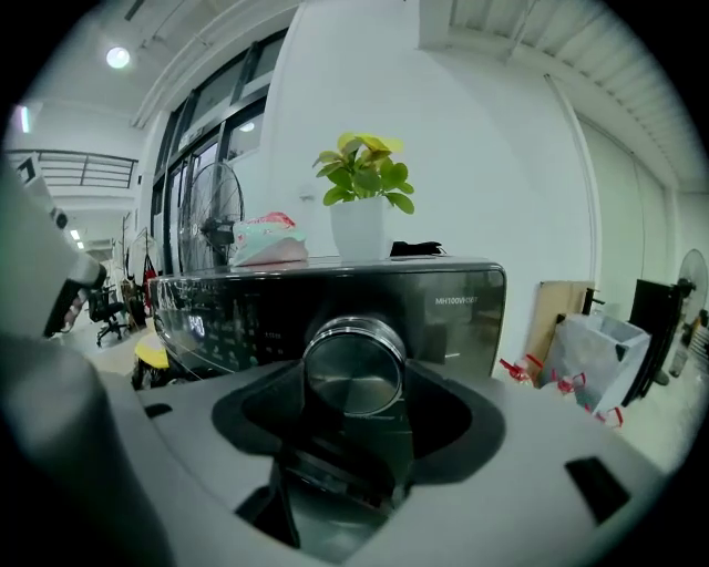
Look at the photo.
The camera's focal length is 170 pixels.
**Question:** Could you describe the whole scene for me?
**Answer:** A gripper reaches toward the silver-rimmed knob on a dark appliance that has a potted plant and a soft packet on top. Behind it are a white wall, tall dark-framed windows and a standing fan. An office chair is off to the left, and a pale bin and some bags with red ties are on the right.

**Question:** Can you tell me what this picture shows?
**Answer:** A gripper is positioned at the round knob of a black appliance, which looks like a washing machine or dryer, in a white-walled room.

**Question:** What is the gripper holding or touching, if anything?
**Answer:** The round knob on the machine's front

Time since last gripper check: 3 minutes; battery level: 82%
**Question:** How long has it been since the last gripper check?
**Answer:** 3 minutes

**Question:** depth from camera for the dial at (352, 364)
Give it in inches.
**Answer:** 3.5 inches

